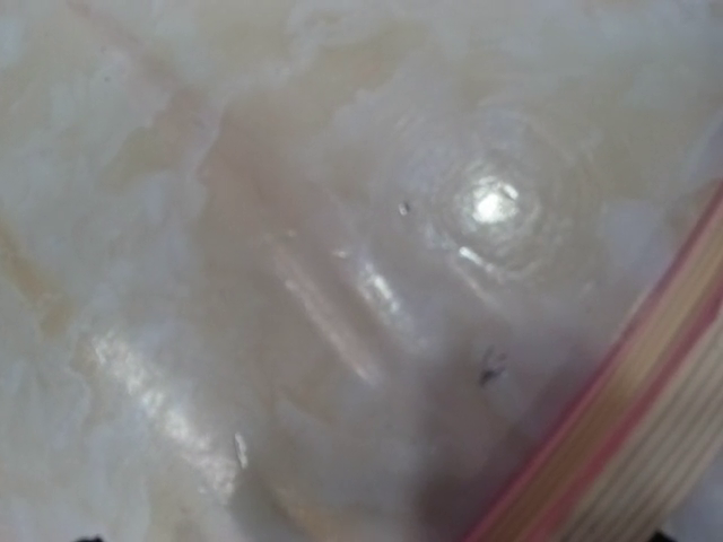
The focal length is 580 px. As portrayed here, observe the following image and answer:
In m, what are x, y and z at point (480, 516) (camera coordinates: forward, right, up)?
(0.106, 0.024, -0.048)

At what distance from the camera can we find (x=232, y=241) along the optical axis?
12.3 cm

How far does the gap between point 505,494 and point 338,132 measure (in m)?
0.080

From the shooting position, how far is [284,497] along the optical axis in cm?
11.6

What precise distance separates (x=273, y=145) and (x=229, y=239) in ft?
0.074

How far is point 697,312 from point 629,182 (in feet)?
0.090

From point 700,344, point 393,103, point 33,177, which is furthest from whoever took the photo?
point 33,177

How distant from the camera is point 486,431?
0.107m

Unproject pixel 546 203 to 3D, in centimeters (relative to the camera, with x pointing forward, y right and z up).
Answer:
(10.7, 3.6, 1.3)

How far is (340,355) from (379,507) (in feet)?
0.104

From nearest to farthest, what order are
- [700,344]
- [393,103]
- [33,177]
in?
[700,344], [393,103], [33,177]

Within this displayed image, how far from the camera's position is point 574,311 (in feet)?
0.342

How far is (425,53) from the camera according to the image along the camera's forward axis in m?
0.115

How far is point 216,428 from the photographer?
0.397 ft

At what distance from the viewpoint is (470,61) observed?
113 millimetres

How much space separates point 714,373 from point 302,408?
0.260 ft

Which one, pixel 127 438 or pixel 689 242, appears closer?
pixel 689 242

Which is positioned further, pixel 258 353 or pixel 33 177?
pixel 33 177

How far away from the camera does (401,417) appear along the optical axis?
4.37 inches

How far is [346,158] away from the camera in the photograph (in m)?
0.118

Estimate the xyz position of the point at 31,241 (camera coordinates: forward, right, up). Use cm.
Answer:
(13.8, -8.5, 0.8)

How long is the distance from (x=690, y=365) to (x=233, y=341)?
0.090 m

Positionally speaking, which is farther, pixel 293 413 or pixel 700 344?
pixel 293 413
